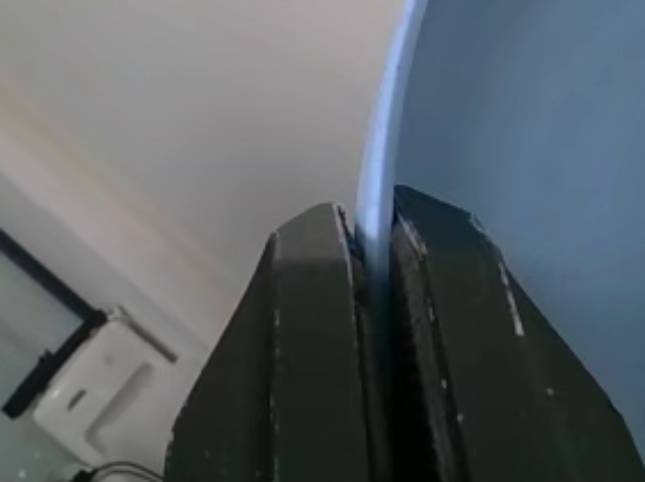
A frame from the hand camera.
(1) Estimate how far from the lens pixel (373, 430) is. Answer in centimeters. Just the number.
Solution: 6.7
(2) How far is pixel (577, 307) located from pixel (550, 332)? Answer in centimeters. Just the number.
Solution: 6.0
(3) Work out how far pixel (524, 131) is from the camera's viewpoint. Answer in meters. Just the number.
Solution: 0.130
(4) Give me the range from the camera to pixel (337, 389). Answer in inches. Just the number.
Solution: 2.7
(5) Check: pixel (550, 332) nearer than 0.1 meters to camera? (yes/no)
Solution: Yes.
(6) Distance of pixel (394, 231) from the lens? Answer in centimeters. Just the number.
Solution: 8.6
